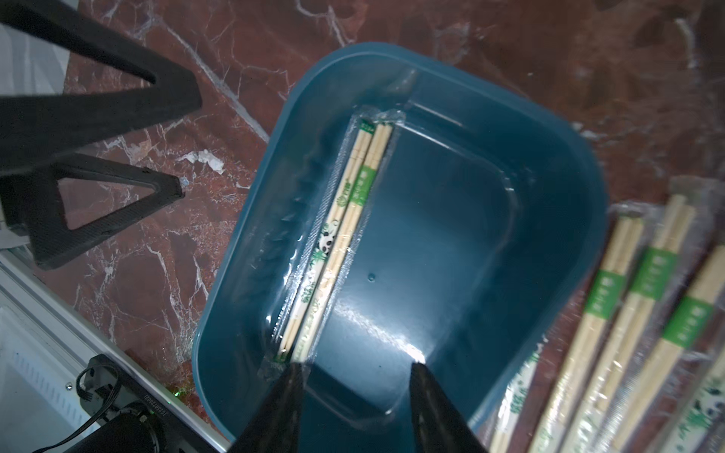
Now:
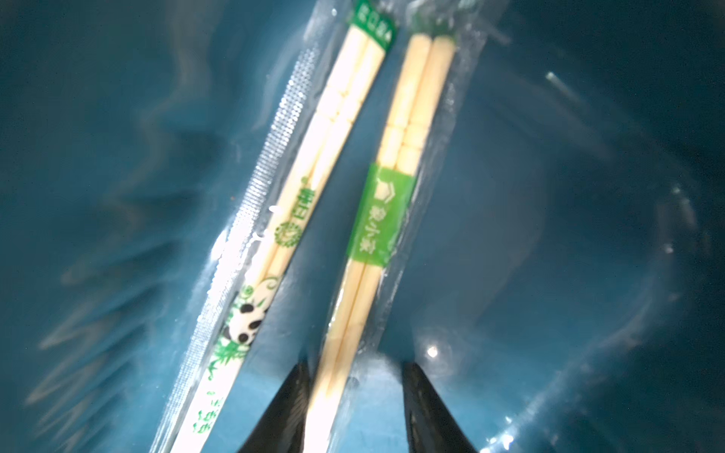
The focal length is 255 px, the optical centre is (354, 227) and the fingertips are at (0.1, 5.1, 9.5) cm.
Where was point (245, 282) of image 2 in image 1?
[325, 221]
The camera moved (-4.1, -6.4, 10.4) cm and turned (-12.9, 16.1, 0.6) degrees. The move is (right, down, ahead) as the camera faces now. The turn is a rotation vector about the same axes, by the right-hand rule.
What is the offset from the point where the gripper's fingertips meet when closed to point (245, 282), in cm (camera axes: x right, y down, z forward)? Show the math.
Same point in image 1: (325, 221)
Lens distortion: small
With the camera's turn undone = (325, 221) rotated by (12.9, -16.1, -0.6) degrees = (245, 160)
Parallax in y = 160 − 282 = -122 px
Pixels from centre = 160 − 227 = -67 px
Depth = (focal length × move down − pixels from centre × move ahead) ÷ parallax = (255 × (-6.4) − (-67) × 10.4) ÷ (-122) = (-1632 − (-696.8)) ÷ (-122) = -935.2 ÷ (-122) = 7.7 cm
Right of the camera ≈ -3.3 cm
Down from the camera ≈ 1.5 cm
From the fingertips = (right, down, depth) − fingertips = (-3.3, 1.5, 7.7) − (0.1, 5.1, 9.5) = (-3.4, -3.6, -1.8) cm
Would the fingertips close on that exact spot? no
